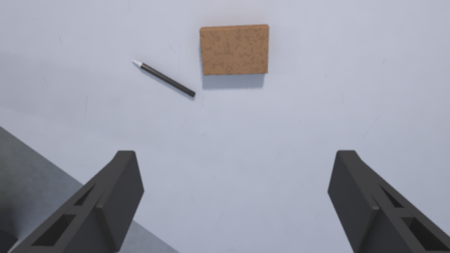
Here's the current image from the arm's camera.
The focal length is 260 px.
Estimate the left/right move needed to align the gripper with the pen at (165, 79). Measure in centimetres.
8.4 centimetres to the left
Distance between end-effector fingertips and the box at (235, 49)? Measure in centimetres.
around 21.3 centimetres
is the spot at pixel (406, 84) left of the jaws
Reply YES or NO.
NO
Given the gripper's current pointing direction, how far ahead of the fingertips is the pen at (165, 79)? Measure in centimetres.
around 22.8 centimetres
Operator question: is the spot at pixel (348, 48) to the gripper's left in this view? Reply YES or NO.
NO
